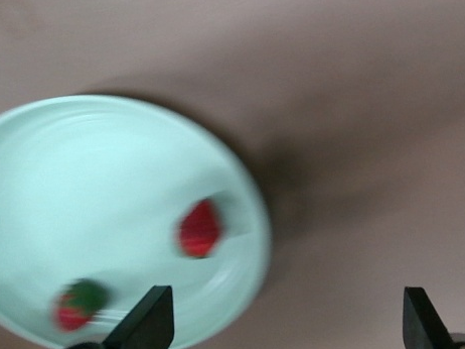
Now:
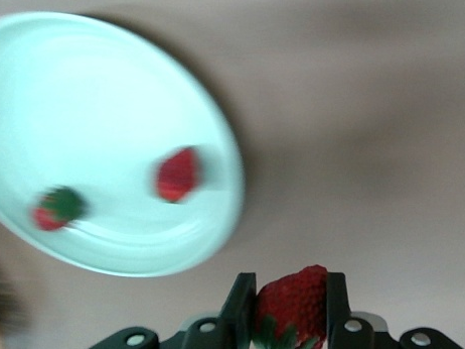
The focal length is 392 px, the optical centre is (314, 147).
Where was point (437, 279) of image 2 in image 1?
out of view
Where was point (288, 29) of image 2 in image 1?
[276, 61]
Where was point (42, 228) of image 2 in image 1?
[67, 330]
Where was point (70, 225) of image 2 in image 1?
[96, 317]
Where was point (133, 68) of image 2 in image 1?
[135, 135]
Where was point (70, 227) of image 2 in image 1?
[96, 320]
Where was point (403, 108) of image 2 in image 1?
[396, 105]
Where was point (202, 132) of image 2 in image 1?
[215, 178]
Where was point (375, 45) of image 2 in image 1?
[358, 55]
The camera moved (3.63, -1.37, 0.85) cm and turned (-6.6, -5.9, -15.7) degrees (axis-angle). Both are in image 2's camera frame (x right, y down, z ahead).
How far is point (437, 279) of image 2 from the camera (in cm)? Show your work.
In image 1: out of view, so can't triangulate
Depth ≈ 31.2 cm
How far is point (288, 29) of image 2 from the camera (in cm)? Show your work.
In image 1: (276, 61)
Lens distortion: small
Without the rotation = (276, 61) rotated by (6.6, 5.9, 15.7) degrees = (347, 11)
Disparity in x = 347 − 288 = 59 px
Pixels from centre = 347 − 314 = 33 px
Depth = (focal length × move right − pixels from centre × move ahead) ÷ disparity = (392 × 3.63 − 33 × 0.85) ÷ 59 = (1422.96 − 28.05) ÷ 59 = 1394.91 ÷ 59 = 23.6 cm
